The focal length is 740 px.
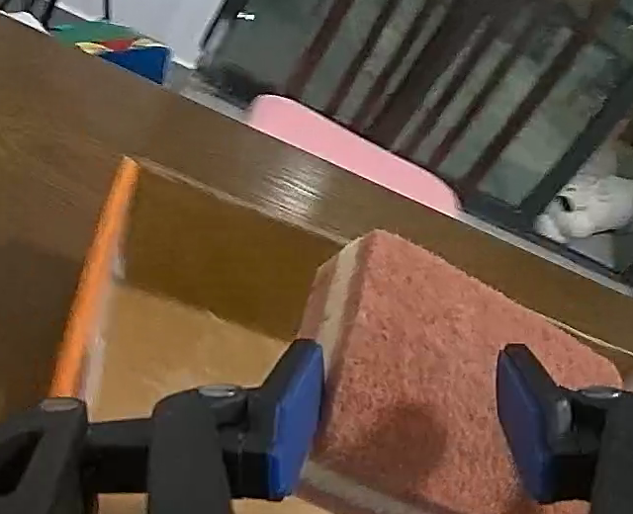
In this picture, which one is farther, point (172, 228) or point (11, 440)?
point (172, 228)

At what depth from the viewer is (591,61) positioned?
2.033m

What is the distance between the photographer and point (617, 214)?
2.550 meters

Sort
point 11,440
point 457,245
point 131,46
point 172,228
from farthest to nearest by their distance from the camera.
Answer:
point 131,46
point 457,245
point 172,228
point 11,440

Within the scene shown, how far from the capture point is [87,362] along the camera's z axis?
0.250 meters

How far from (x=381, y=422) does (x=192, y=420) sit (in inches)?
2.45

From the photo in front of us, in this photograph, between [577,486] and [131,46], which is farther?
[131,46]

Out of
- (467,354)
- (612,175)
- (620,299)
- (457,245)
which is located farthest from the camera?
(612,175)

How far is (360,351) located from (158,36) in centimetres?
180.9

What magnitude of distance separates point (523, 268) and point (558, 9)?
160.7 centimetres

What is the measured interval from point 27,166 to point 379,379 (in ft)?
0.915

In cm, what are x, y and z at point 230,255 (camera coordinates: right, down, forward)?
(-4.0, 0.0, 34.3)

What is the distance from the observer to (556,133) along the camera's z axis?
2.183 meters

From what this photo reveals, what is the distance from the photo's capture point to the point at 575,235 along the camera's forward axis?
241.2 cm

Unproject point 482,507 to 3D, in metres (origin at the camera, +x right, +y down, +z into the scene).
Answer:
(0.035, 0.056, 0.154)

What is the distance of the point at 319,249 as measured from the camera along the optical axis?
1.134ft

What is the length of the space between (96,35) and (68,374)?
1.377 meters

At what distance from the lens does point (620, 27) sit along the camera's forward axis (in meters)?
1.946

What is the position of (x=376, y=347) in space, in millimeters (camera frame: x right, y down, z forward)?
(13, 20, 165)

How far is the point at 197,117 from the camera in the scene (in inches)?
19.23

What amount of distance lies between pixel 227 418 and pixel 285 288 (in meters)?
0.248

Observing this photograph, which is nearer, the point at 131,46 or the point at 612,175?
the point at 131,46

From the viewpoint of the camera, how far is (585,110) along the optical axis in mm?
2130
